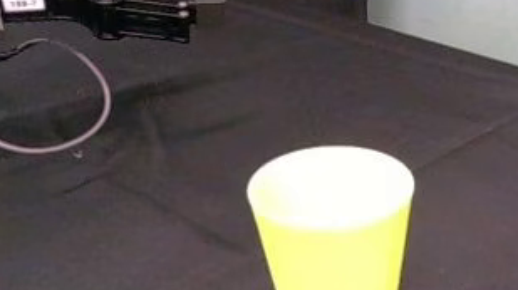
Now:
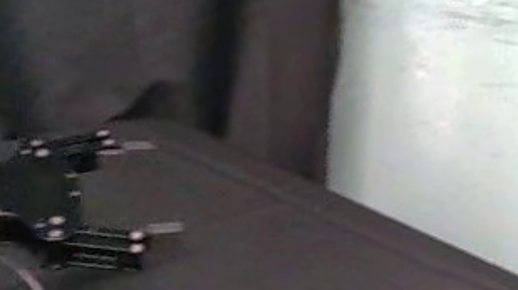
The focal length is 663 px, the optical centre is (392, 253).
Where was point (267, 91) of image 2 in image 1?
out of view
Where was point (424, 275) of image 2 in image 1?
[465, 80]
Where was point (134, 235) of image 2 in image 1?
[181, 4]
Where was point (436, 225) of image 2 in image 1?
hidden
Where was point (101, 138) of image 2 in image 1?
out of view
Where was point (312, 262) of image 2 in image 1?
[354, 75]
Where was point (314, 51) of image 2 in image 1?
out of view
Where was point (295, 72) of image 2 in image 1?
out of view
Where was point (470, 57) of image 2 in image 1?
out of view
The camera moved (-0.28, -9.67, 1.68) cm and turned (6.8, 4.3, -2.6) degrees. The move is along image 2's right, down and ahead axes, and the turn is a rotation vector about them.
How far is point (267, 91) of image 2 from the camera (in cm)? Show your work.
Match in image 1: out of view, so can't triangulate
Depth by eye ≈ 94.0 cm
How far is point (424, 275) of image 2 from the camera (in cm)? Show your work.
Match in image 1: (465, 80)
Lens distortion: small
With the camera's turn undone = (465, 80) rotated by (-6.8, -4.3, 2.6) degrees = (420, 165)
Shift in y = 165 - 275 = -110 px
Pixels from centre = 165 - 253 = -88 px
Depth = (focal length · move down - pixels from centre · move ahead) / shift = (663 · (-9.67) - (-88) · 1.68) / (-110) = (-6411.21 - (-147.84)) / (-110) = -6263.37 / (-110) = 56.9 cm
